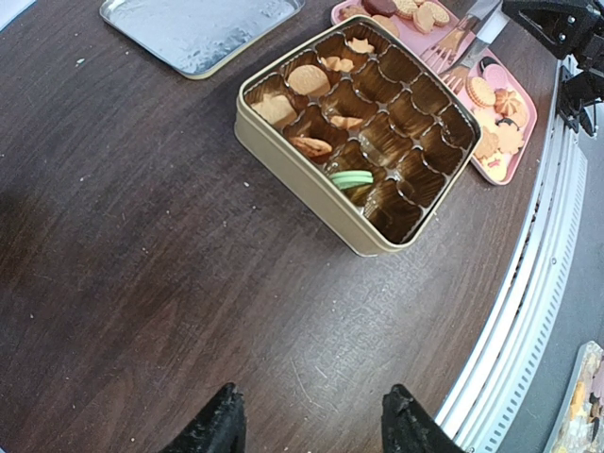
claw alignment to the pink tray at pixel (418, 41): 0.141 metres right / 0.178 metres up
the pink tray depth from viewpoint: 0.357 metres
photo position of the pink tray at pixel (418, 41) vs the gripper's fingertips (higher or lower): higher
